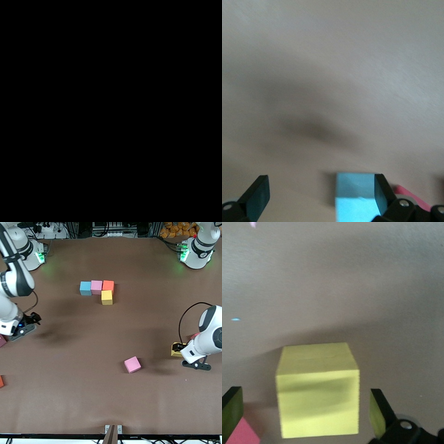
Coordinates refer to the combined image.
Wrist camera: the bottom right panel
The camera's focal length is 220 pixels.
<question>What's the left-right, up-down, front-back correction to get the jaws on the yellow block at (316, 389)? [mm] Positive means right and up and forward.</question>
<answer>+8, +6, +3</answer>
